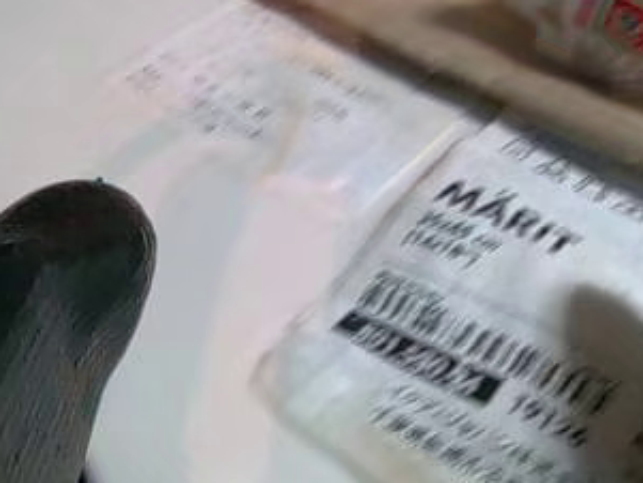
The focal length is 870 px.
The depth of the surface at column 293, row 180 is 15.7 centimeters.
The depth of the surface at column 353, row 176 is 15.7 centimeters.
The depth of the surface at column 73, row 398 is 8.3 centimeters.
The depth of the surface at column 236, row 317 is 13.5 centimeters.
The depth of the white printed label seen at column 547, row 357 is 12.5 centimeters.
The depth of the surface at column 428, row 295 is 13.5 centimeters.
